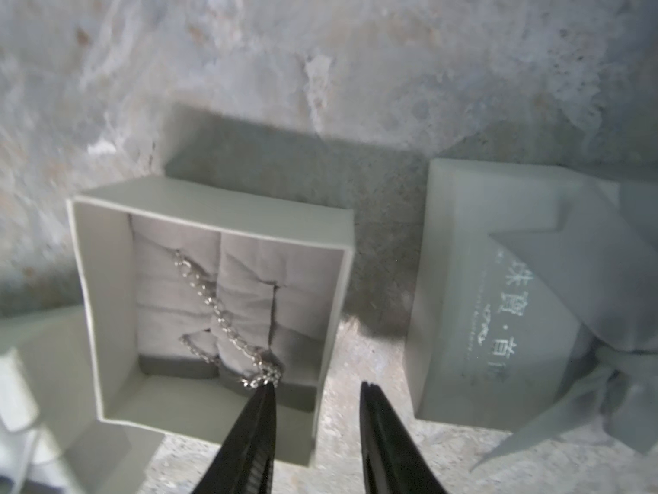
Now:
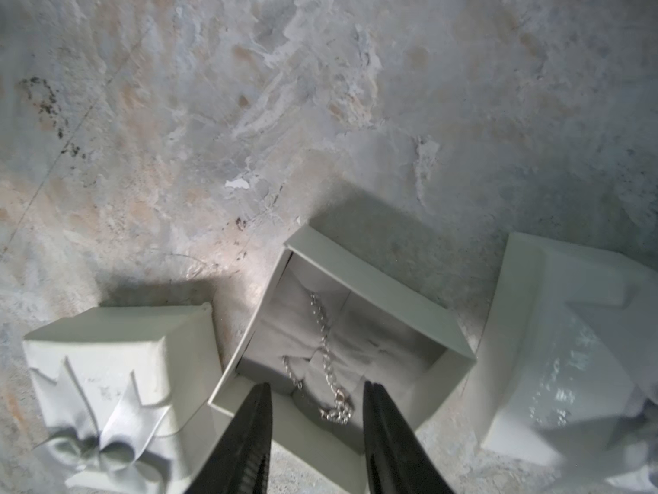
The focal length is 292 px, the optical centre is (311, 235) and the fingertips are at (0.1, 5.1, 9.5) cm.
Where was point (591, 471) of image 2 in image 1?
[542, 427]
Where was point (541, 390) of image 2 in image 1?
[473, 344]
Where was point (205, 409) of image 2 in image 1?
[101, 424]
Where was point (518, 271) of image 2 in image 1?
[439, 205]
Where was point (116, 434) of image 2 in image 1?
out of view
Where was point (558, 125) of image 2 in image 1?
[472, 9]
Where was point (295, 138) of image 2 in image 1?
[156, 78]
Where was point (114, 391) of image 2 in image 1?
out of view
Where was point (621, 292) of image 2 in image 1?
[554, 209]
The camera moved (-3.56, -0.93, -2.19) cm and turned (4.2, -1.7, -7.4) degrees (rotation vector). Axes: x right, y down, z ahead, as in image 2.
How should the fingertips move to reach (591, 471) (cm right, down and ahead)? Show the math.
Match in image 1: (542, 427)
Lens distortion: small
With the camera's turn undone = (542, 427) rotated by (-4.2, 1.7, 7.4) degrees = (540, 496)
Disparity in x = 540 - 591 = -51 px
Pixels from centre = 540 - 311 = 229 px
Depth = (focal length × move right - pixels from centre × move ahead) / disparity = (292 × (-3.56) - 229 × (-2.19)) / (-51) = (-1039.52 - (-501.51)) / (-51) = -538.01 / (-51) = 10.5 cm
Right of the camera ≈ 10.1 cm
Down from the camera ≈ 8.0 cm
Offset = (right, down, depth) - fingertips = (10.1, 8.0, 10.5) - (0.1, 5.1, 9.5) = (10.0, 2.9, 1.0) cm
If I closed now, would that point be between the fingertips? no
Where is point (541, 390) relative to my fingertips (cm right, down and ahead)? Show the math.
Match in image 1: (473, 344)
Lens distortion: small
With the camera's turn undone = (473, 344) rotated by (-4.2, 1.7, 7.4) degrees = (473, 393)
Disparity in x = 473 - 541 = -68 px
Pixels from centre = 473 - 311 = 162 px
Depth = (focal length × move right - pixels from centre × move ahead) / disparity = (292 × (-3.56) - 162 × (-2.19)) / (-68) = (-1039.52 - (-354.78)) / (-68) = -684.74 / (-68) = 10.1 cm
Right of the camera ≈ 8.0 cm
Down from the camera ≈ 5.0 cm
Offset = (right, down, depth) - fingertips = (8.0, 5.0, 10.1) - (0.1, 5.1, 9.5) = (7.9, -0.1, 0.6) cm
If I closed now, would that point be between the fingertips? no
